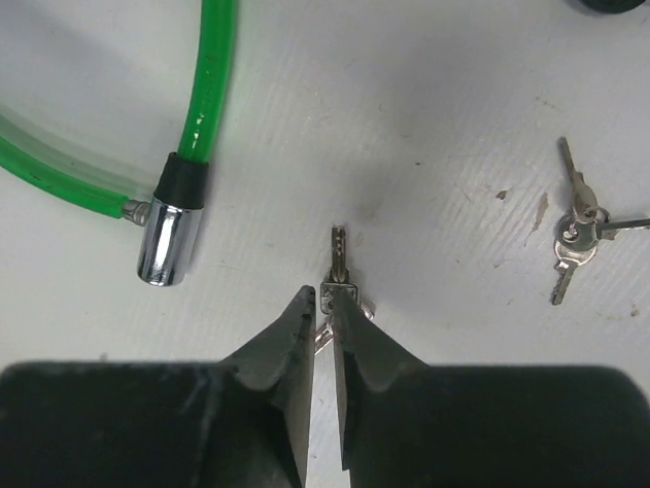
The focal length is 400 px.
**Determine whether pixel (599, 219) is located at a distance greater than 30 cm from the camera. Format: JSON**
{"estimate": false}

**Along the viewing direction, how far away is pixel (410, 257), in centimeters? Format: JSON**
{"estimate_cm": 17.2}

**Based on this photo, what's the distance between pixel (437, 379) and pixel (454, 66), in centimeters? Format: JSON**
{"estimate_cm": 14.5}

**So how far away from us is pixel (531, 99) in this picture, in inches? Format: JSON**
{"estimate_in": 5.8}

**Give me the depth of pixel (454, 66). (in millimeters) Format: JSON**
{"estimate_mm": 149}

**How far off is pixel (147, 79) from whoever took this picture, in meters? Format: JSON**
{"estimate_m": 0.176}

